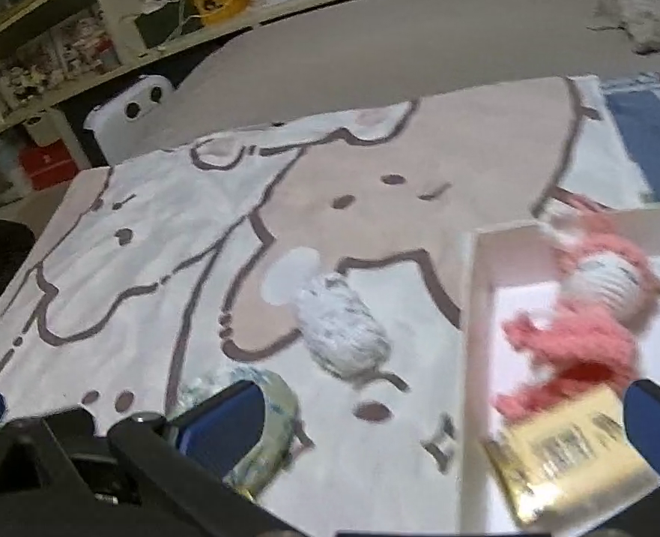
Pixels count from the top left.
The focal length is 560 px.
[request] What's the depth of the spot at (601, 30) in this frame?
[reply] Roughly 0.653 metres.
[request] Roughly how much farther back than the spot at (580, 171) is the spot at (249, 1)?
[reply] Around 0.761 metres deeper.
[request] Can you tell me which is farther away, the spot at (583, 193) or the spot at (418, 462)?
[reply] My answer is the spot at (583, 193).
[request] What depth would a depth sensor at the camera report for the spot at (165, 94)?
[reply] I'd say 1.196 metres.
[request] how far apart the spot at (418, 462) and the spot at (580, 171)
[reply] I'd say 0.268 metres.
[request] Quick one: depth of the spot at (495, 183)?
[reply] That's 0.452 metres.
